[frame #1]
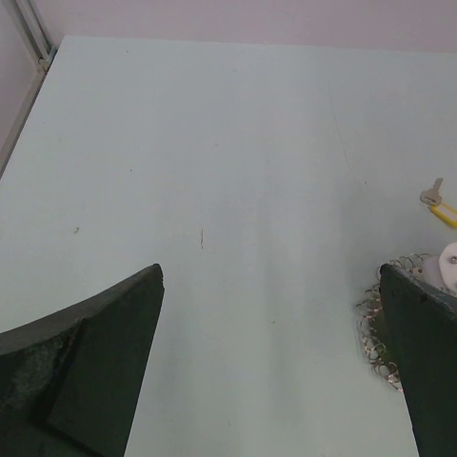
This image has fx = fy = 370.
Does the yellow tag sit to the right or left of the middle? right
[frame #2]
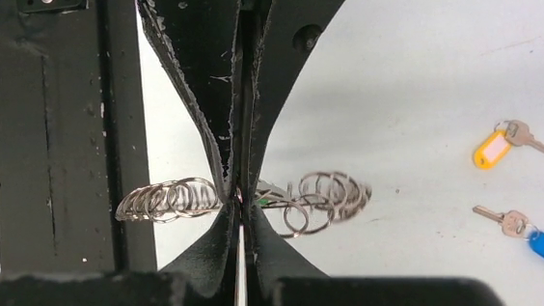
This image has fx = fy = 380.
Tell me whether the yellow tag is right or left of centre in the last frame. right
